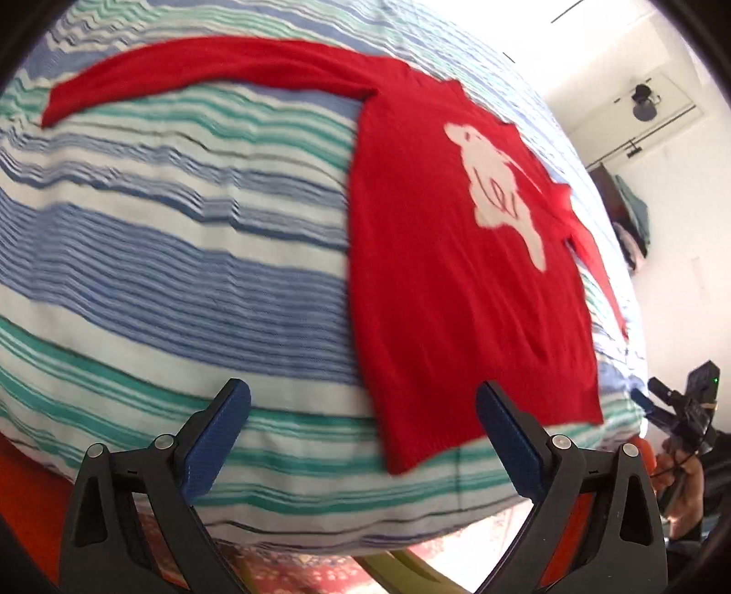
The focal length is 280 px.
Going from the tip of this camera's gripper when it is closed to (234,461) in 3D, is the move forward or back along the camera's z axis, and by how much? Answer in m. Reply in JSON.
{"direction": "back", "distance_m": 0.039}

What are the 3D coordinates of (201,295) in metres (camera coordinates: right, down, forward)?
(-0.070, -0.003, 0.109)

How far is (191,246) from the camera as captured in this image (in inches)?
4.48

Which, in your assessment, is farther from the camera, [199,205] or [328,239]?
[328,239]

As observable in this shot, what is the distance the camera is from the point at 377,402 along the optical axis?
13.2cm

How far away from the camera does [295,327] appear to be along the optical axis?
0.127 metres

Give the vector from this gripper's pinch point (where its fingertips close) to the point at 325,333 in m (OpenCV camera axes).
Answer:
(-0.017, -0.020, 0.003)

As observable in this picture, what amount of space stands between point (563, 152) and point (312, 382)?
37.45 inches

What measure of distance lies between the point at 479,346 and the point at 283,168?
16.7cm

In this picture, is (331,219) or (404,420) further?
(331,219)

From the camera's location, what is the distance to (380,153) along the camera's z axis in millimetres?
193

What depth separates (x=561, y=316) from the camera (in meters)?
0.246

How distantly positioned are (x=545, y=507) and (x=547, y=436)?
3.1 cm

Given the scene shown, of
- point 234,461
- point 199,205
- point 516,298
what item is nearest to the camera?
point 234,461

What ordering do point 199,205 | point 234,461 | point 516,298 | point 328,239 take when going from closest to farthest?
1. point 234,461
2. point 199,205
3. point 328,239
4. point 516,298

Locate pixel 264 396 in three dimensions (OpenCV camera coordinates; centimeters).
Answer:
(-4.1, 3.9, 10.9)

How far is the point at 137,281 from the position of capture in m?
0.094

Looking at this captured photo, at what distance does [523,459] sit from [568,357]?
233 mm

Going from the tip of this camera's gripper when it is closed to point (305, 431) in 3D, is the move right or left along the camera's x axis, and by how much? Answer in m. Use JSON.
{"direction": "left", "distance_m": 0.025}

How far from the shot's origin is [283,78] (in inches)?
7.10

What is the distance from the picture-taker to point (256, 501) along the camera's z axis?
0.090 m

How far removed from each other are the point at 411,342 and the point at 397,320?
14mm

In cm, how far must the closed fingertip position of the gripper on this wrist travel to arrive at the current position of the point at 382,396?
1.6

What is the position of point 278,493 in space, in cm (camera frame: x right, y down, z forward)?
(-3.6, 8.1, 9.6)

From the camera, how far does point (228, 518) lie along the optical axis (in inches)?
3.27

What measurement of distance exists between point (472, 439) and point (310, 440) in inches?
3.99

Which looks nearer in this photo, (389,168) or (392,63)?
(389,168)
